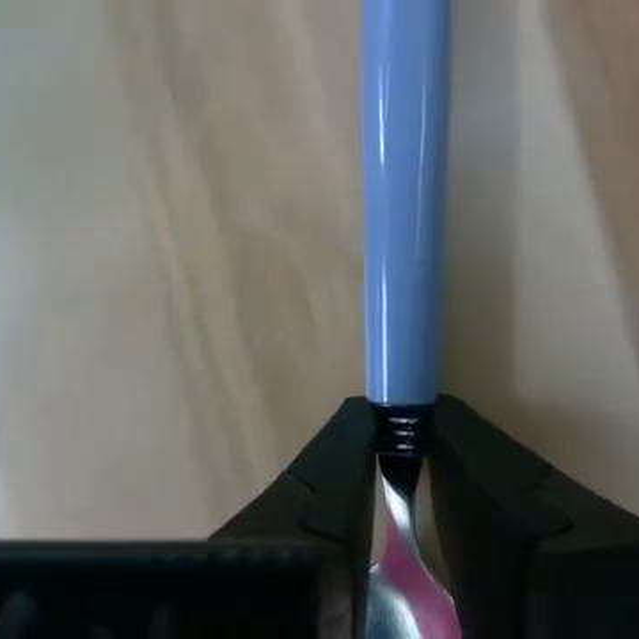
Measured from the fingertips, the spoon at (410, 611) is 3.2 centimetres away.
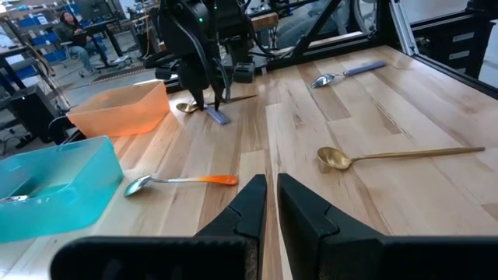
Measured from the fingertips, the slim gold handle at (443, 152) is 27.2 centimetres away.
